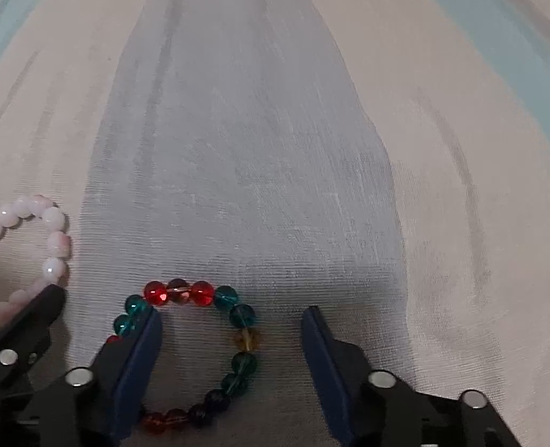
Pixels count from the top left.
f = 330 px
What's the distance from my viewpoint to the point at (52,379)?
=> 10.4 centimeters
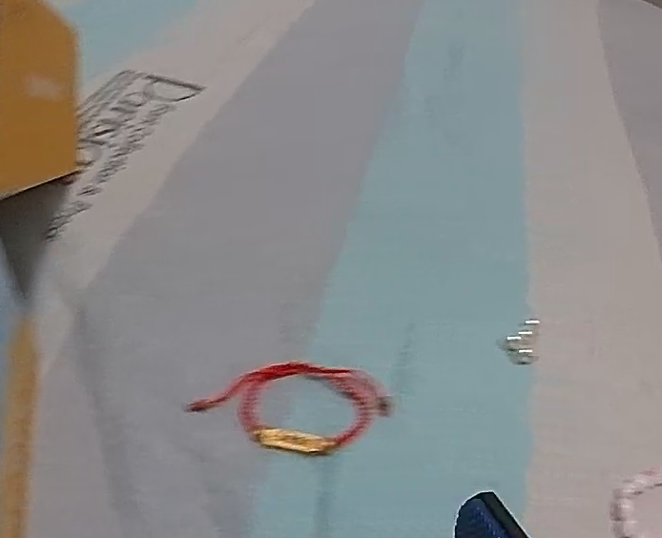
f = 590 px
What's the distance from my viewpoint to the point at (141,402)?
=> 30.9 centimeters
